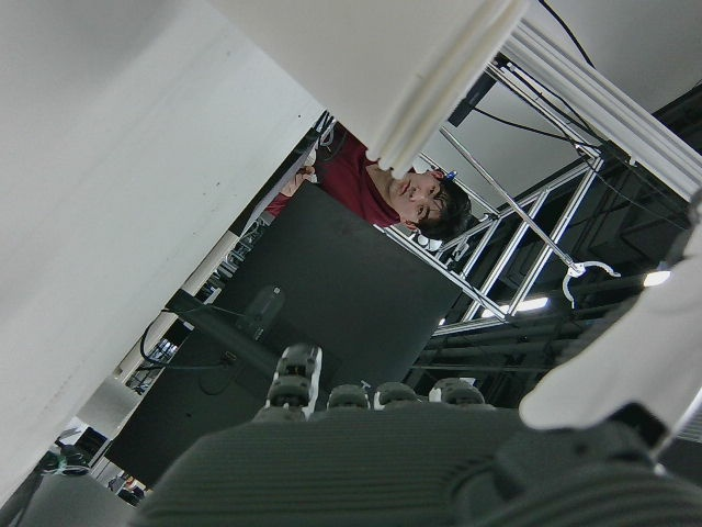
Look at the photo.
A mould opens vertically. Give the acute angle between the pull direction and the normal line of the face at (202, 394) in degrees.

86

